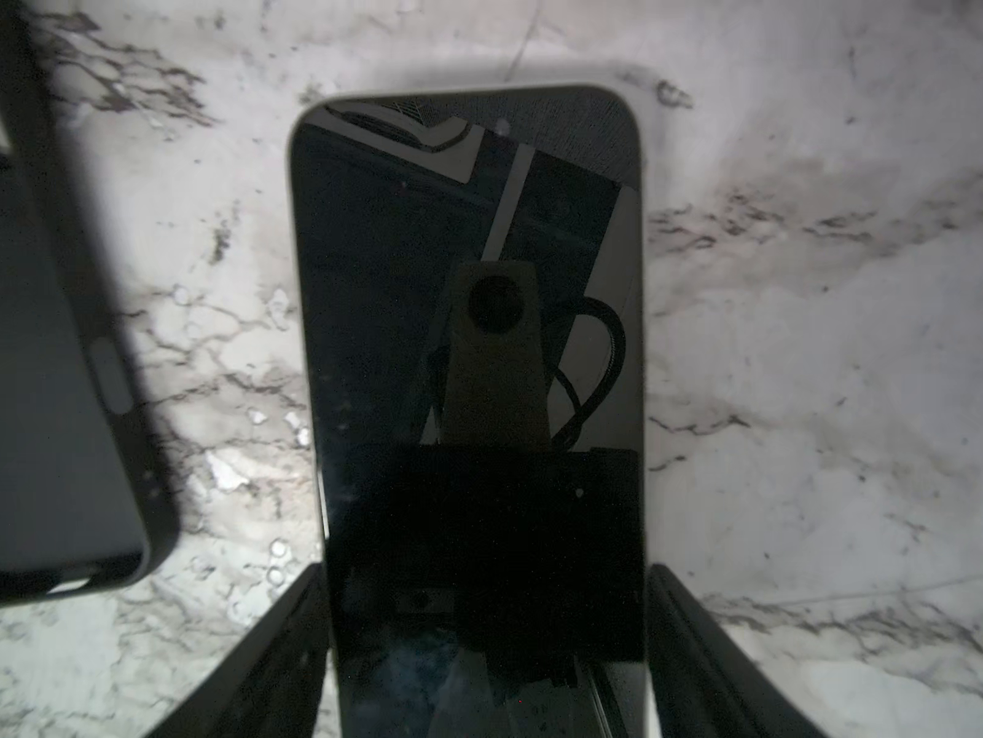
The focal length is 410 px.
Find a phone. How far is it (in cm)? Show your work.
Location: (526, 362)
Opposite edges: (312, 421), (643, 409)
Size in pixels = sqrt((643 - 312)^2 + (421 - 409)^2) = 331 px
Real size ≈ 6.9 cm
Depth = focal length * real size / size in pixels = 410 * 6.9 / 331 = 8.5 cm
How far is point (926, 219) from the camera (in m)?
0.094
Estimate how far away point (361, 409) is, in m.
0.087
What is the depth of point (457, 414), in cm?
8.6
